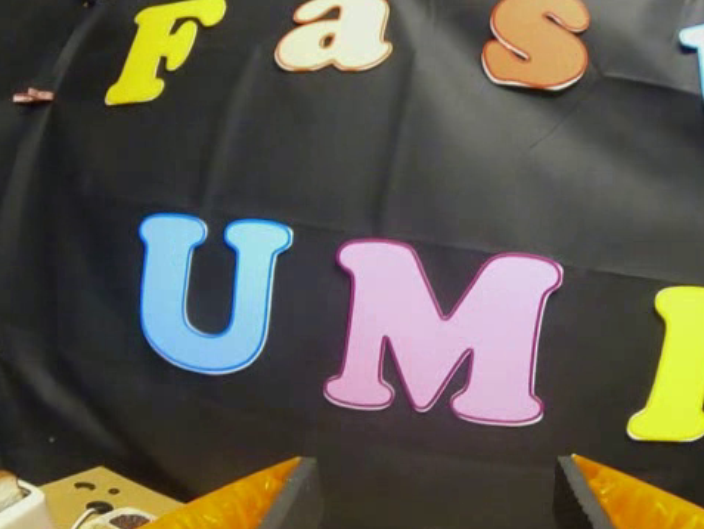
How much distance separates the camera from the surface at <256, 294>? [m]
0.817 m or so.
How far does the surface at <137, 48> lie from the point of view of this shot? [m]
About 0.982 m from the camera.
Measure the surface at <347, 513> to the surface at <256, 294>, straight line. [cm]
About 46.4 cm.
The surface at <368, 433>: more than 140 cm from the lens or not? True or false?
false
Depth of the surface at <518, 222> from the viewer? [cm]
Looks like 70.8 cm.
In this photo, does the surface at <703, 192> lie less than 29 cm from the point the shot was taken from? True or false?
false
